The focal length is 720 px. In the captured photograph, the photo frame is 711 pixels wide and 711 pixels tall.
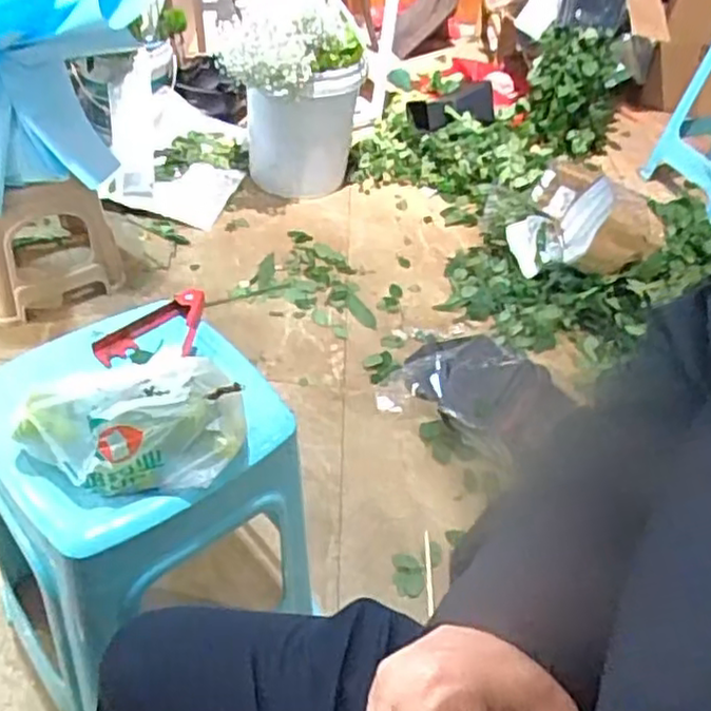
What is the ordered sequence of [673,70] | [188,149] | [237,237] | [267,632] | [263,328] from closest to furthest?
[267,632] < [263,328] < [237,237] < [188,149] < [673,70]

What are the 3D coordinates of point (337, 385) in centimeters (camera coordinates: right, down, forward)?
(-3.6, 5.7, 137.5)

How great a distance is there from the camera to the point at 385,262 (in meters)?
1.64

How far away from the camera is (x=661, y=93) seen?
217.8 cm

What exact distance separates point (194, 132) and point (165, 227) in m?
0.39

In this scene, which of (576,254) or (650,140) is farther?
(650,140)

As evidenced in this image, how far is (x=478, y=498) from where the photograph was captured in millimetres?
1215

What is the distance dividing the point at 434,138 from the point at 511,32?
0.61 metres

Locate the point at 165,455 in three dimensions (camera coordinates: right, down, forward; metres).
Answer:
(-0.172, 0.090, 0.646)

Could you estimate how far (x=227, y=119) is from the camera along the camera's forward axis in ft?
6.43

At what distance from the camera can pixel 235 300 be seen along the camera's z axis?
1.48m

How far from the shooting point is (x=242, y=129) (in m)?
1.94

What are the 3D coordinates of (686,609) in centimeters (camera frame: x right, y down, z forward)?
(10.7, 8.2, 24.3)

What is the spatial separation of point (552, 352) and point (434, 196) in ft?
1.83

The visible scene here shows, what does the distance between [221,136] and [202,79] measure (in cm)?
16.5

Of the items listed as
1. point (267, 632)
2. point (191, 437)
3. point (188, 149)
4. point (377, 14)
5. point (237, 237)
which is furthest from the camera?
point (377, 14)

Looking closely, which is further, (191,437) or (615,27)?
(615,27)

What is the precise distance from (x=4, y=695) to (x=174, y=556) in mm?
445

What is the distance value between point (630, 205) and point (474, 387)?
0.55 meters

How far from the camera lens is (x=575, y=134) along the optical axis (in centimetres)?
203.4

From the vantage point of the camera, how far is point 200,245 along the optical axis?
1.63 meters

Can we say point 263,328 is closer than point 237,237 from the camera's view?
Yes

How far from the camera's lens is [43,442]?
0.64 metres
